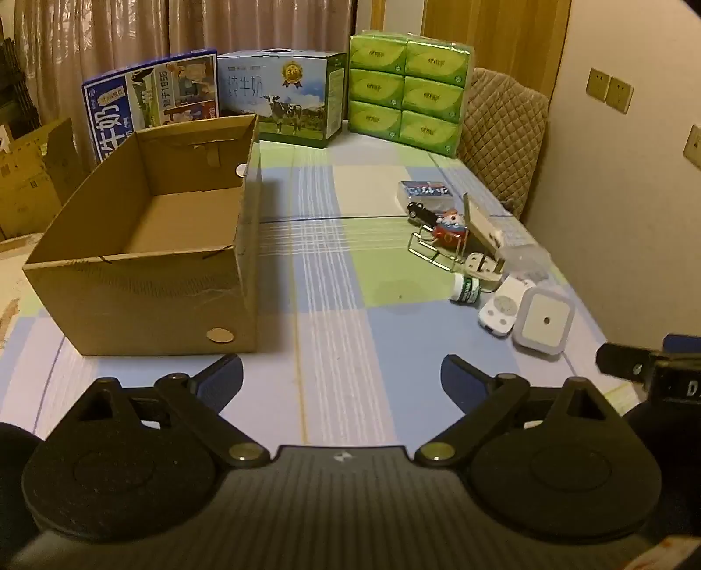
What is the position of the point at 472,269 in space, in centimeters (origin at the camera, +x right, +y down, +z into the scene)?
(16.1, -1.0, 38.3)

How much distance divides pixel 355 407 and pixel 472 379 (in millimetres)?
188

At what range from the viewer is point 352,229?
0.461 metres

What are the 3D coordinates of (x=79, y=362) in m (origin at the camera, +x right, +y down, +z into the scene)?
(-0.288, 0.092, 0.263)

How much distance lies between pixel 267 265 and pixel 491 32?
2.870 ft

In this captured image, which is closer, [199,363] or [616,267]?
[199,363]

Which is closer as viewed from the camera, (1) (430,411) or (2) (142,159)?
(1) (430,411)

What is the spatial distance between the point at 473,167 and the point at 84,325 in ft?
3.197

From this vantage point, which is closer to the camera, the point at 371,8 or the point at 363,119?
the point at 363,119

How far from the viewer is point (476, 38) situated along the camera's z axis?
0.662 meters

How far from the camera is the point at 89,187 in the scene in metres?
0.299

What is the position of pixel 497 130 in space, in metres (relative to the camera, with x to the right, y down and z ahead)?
(0.454, -0.429, 0.810)

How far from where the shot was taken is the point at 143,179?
460mm

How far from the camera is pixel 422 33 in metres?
0.657

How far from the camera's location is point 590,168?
0.726m

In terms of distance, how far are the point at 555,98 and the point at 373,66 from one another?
67.5cm

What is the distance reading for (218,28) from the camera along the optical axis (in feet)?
3.679

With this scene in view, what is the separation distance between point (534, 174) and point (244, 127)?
0.999m

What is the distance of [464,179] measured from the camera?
1.987ft

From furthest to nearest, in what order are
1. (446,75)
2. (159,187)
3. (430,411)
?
(446,75) > (159,187) > (430,411)

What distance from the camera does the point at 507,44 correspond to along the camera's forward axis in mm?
674

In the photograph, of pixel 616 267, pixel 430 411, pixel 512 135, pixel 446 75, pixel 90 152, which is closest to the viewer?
pixel 430 411

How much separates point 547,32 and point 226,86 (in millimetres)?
947
